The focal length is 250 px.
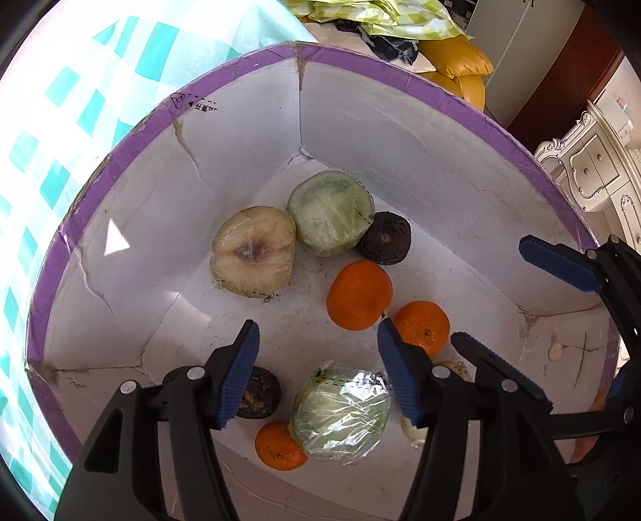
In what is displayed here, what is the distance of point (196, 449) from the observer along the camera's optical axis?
42mm

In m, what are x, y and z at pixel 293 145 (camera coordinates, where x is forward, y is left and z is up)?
(0.189, 0.022, 0.099)

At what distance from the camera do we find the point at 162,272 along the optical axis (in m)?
0.14

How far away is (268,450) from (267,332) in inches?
3.29

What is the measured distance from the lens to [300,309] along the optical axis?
0.17 meters

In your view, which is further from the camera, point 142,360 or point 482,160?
point 142,360

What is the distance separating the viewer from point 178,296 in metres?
0.17

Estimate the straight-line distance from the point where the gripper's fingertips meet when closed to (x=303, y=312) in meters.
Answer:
0.04

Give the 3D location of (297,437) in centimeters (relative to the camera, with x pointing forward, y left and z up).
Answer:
(11.4, 1.2, -9.8)

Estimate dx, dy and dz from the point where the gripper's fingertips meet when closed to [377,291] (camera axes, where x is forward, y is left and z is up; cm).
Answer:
(2.6, -3.8, 1.7)

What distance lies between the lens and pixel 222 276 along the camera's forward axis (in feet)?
0.50

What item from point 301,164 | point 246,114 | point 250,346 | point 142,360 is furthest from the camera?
point 301,164

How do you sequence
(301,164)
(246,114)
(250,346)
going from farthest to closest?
1. (301,164)
2. (246,114)
3. (250,346)

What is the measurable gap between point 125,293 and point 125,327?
1.12 inches

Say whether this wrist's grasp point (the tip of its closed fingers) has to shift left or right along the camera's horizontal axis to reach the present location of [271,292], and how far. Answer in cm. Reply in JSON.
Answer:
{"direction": "left", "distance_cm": 2.9}

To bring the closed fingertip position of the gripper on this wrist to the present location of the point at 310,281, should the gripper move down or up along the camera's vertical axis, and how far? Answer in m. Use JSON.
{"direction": "up", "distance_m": 0.022}

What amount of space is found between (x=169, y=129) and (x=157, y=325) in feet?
0.47

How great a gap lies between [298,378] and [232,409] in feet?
0.32

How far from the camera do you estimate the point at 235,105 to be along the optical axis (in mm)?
118

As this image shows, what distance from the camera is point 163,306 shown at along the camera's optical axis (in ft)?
0.52

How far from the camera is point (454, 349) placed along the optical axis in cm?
17.1

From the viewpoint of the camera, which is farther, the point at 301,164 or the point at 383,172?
the point at 301,164

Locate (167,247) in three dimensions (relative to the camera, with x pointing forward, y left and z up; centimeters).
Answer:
(14.0, 9.9, 1.1)

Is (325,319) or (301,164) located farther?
(301,164)

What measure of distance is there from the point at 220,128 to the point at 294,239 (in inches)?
3.33

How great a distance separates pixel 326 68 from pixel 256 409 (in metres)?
0.21

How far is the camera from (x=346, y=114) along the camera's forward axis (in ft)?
0.48
